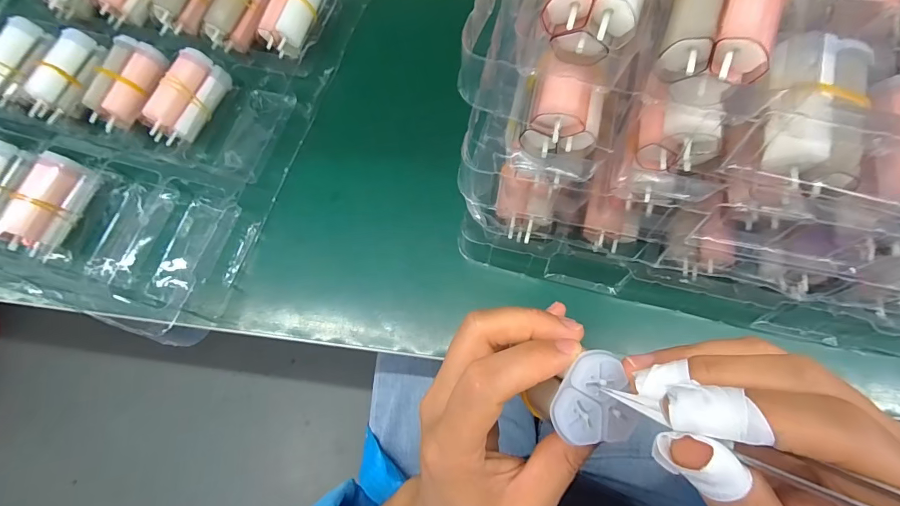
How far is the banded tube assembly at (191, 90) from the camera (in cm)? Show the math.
Opposite edges: (211, 61), (156, 140)
Real size ≈ 7.1 cm
Size in pixels = √((211 - 156)² + (140 - 61)²) = 96 px
Focal length ≈ 390 px
Distance from the camera = focal length · real size / size in pixels = 390 · 7.1 / 96 = 28.8 cm
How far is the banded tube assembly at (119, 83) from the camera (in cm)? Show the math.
Opposite edges: (150, 44), (105, 130)
Real size ≈ 7.1 cm
Size in pixels = √((150 - 105)² + (130 - 44)²) = 97 px
Distance from the camera = focal length · real size / size in pixels = 390 · 7.1 / 97 = 28.5 cm
